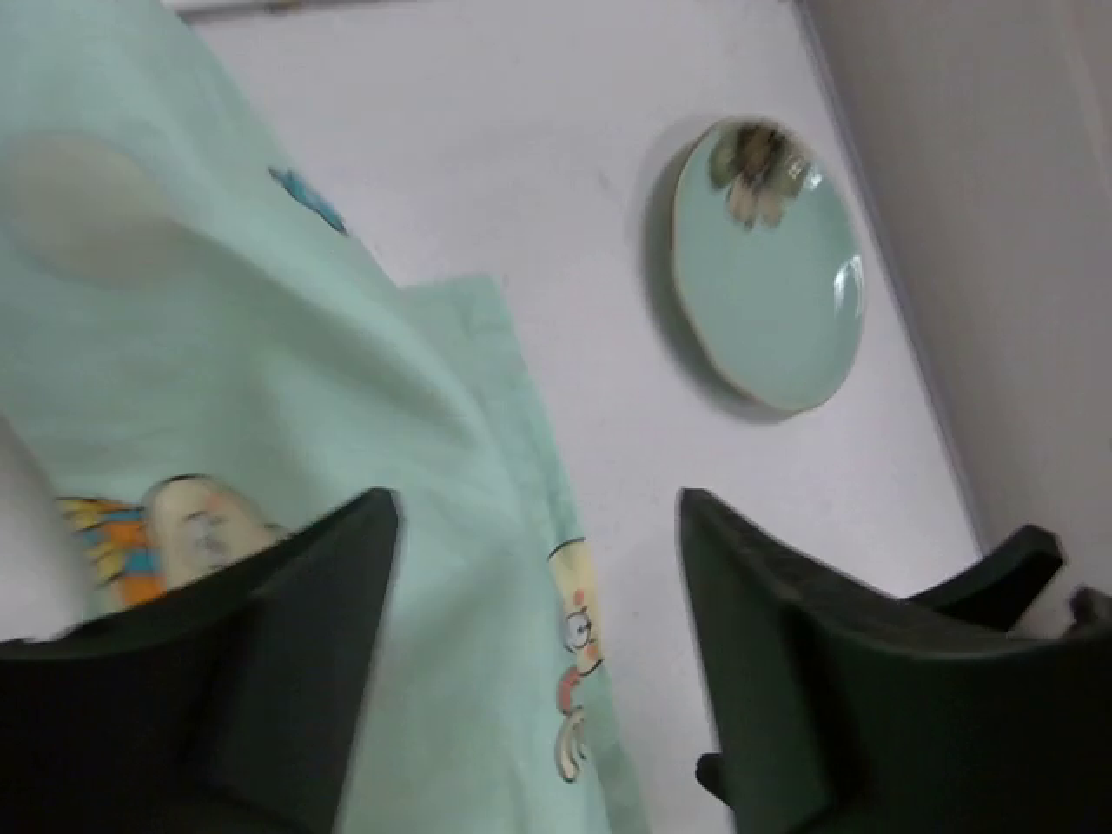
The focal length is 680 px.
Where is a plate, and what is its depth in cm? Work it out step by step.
Pixel: (767, 252)
Edges: (768, 122), (768, 403)
Span in pixels = 403 − 122 = 281 px
Actual span ≈ 19.3 cm
Depth = focal length × actual span ÷ span in pixels = 680 × 19.3 ÷ 281 = 46.7 cm
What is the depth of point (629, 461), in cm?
39.3
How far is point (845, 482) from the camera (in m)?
0.519
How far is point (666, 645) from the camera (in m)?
0.400
